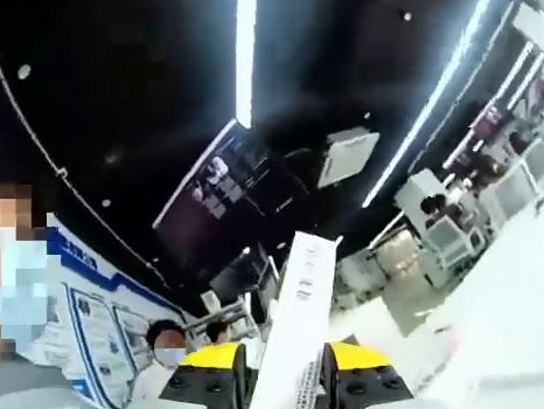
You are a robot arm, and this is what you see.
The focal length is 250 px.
1. Quick one: depth of point <332, 125>?
[a] 2.98 metres
[b] 1.54 metres
a
2. How distant is point <376, 311> from point <332, 125>?
[a] 2.24 metres
[b] 1.15 metres
a
3. Of point <376, 311> and point <307, 151>, which has the smaller depth?
[a] point <307, 151>
[b] point <376, 311>
b
4. does point <216, 27> exceed 0.7 metres in distance from the camera
[a] No
[b] Yes
b
